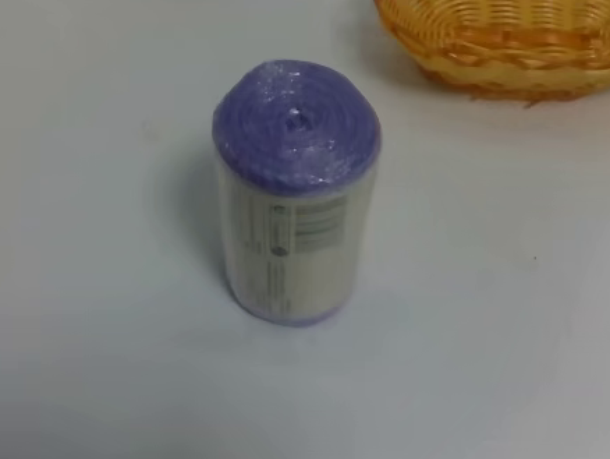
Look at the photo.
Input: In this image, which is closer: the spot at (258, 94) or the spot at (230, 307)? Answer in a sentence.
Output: The spot at (258, 94) and the spot at (230, 307) differ in depth, and the closer of them is the spot at (258, 94).
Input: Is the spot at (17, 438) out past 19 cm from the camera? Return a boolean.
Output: true
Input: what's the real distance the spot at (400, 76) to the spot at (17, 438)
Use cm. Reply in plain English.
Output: Straight-line distance, the spot at (400, 76) to the spot at (17, 438): 27 cm.
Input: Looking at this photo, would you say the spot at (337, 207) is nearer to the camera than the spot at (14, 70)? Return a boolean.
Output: true
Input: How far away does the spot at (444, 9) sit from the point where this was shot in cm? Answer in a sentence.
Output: Seen from the camera, the spot at (444, 9) lies at a depth of 47 cm.
